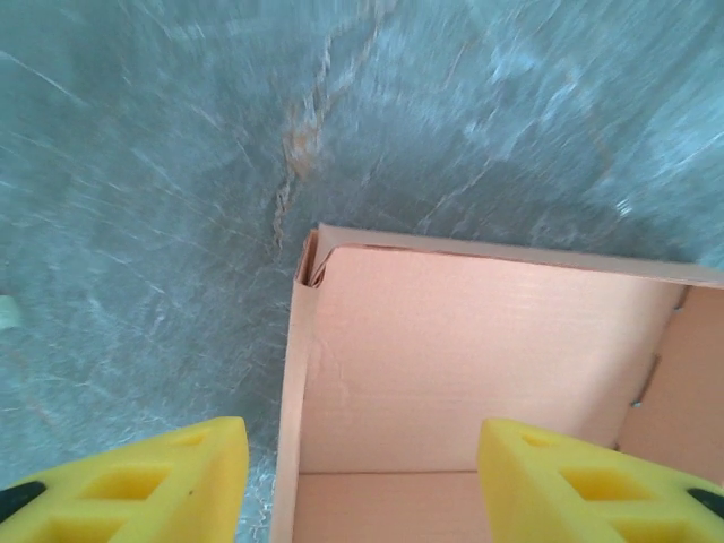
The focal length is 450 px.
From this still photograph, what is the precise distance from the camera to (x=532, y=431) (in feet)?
0.268

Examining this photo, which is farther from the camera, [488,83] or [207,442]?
[488,83]

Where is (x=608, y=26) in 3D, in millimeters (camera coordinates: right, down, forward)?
(75, -74, 132)

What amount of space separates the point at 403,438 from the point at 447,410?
2.1 centimetres

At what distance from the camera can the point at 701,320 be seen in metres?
0.163

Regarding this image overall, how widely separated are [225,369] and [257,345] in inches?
0.56

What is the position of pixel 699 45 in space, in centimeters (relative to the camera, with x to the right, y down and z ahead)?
(10.8, -7.1, 13.9)

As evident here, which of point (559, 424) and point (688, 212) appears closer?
point (688, 212)

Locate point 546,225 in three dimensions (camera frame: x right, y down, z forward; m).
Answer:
(0.066, -0.016, 0.153)

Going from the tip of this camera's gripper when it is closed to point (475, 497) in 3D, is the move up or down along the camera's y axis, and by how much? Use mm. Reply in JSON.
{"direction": "down", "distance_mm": 56}

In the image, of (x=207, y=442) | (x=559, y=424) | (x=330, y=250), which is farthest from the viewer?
(x=559, y=424)

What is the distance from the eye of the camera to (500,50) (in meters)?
0.130

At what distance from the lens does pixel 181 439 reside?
7.9 cm

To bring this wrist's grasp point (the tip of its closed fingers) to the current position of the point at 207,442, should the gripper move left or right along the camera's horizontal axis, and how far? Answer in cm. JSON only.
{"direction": "left", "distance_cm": 2.7}

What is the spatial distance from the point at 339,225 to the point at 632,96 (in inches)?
4.04

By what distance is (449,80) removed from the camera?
13.1 cm

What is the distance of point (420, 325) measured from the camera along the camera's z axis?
0.159 m

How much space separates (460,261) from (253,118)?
8.1 centimetres

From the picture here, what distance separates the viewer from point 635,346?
17.9 cm

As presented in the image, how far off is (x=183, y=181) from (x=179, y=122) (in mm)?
16

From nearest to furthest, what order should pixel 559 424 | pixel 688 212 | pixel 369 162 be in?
pixel 369 162
pixel 688 212
pixel 559 424

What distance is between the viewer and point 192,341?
148 mm

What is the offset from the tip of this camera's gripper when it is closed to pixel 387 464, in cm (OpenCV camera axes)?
(1.1, 4.3, 8.6)

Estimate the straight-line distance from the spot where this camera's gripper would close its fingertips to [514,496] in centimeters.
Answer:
3.2

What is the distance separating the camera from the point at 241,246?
0.139 meters

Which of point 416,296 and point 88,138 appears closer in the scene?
point 88,138

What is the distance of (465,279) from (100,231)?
0.385ft
